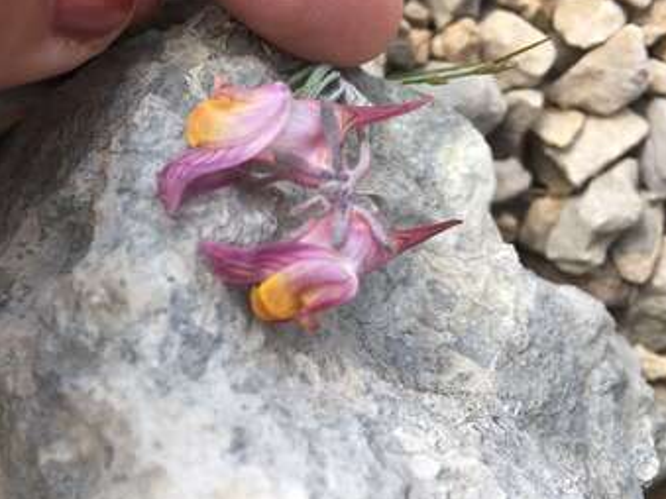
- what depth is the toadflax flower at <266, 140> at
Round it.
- Depth: 15 cm.
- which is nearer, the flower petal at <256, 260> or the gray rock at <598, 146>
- The flower petal is closest.
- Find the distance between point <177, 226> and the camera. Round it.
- That's 14 cm.
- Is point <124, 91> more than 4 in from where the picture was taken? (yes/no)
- yes
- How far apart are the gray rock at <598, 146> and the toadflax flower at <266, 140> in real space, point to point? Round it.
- Best guess: 8 cm.
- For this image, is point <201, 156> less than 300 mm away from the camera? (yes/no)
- yes
